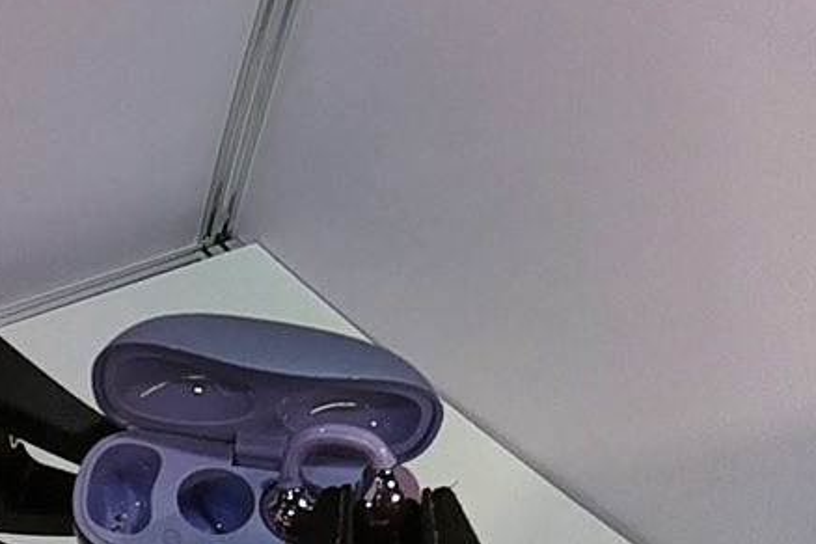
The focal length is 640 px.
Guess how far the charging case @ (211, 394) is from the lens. 0.106 m.
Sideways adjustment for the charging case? 0.031 m to the left.
